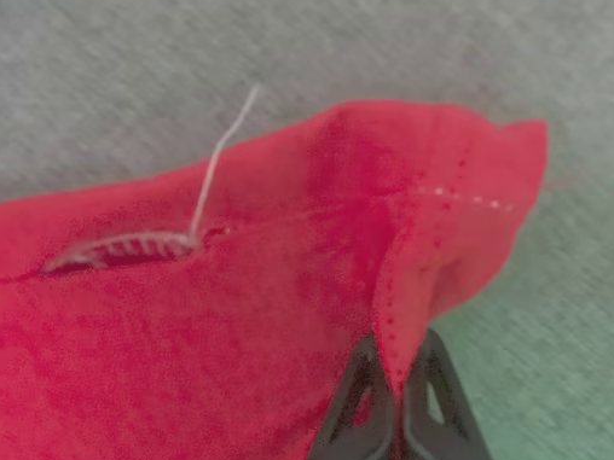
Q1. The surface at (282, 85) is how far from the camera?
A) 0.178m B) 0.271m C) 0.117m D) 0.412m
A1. C) 0.117m

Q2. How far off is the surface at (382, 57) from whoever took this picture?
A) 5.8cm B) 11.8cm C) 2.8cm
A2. B) 11.8cm

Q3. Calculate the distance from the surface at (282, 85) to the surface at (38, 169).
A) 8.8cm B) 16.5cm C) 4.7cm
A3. C) 4.7cm

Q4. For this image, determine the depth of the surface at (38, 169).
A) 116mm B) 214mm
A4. A) 116mm

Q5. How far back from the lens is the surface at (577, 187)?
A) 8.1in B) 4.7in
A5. B) 4.7in

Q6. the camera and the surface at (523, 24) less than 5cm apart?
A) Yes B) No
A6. B) No

